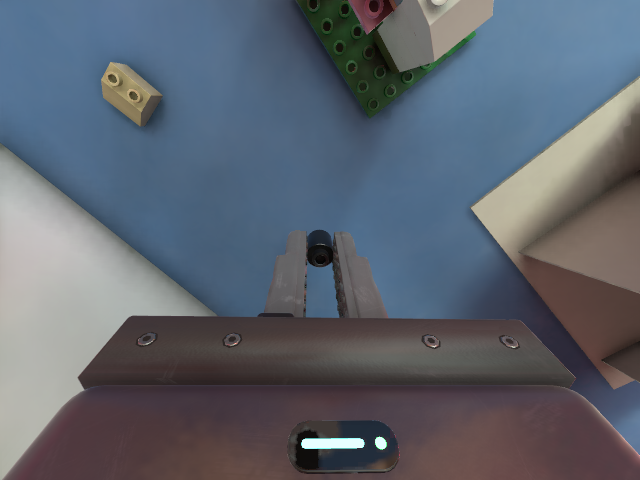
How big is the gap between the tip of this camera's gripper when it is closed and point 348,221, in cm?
12.3

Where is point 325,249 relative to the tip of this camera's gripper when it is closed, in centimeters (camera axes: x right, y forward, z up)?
(0.3, -1.1, -0.2)

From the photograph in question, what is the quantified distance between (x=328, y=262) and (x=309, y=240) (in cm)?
1.7

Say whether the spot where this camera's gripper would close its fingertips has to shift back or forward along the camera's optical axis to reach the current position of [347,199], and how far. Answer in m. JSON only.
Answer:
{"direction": "forward", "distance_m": 0.106}

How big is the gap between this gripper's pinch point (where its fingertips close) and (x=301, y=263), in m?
0.04

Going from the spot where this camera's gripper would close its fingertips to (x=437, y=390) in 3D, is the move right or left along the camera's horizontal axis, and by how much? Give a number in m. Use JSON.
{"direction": "right", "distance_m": 0.025}

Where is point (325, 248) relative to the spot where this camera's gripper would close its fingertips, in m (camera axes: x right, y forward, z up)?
(0.003, -0.011, -0.001)

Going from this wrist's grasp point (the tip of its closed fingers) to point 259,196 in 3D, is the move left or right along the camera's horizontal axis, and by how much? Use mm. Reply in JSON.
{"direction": "left", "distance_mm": 59}

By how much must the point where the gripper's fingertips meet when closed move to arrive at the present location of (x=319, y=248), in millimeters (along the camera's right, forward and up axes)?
(0, -11, -1)

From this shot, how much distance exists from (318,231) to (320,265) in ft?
0.08

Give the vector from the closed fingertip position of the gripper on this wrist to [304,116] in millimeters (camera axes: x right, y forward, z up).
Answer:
(-13, 71, 110)

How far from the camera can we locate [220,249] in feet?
0.96

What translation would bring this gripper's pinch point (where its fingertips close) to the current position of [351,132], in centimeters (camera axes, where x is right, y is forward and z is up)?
(2.8, 7.8, 9.9)

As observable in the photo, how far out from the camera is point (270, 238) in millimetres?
287

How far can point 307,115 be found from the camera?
0.769 feet

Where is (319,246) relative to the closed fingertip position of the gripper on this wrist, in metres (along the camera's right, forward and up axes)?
(0.000, -0.012, 0.000)

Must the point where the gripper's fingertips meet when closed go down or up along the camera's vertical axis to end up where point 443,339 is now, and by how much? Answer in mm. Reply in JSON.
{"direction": "down", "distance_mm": 22}

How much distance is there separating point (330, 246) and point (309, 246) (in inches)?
0.47

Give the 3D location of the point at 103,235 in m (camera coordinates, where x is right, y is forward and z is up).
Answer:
(-0.215, 0.271, 0.004)

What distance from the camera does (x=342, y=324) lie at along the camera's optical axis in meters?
0.07
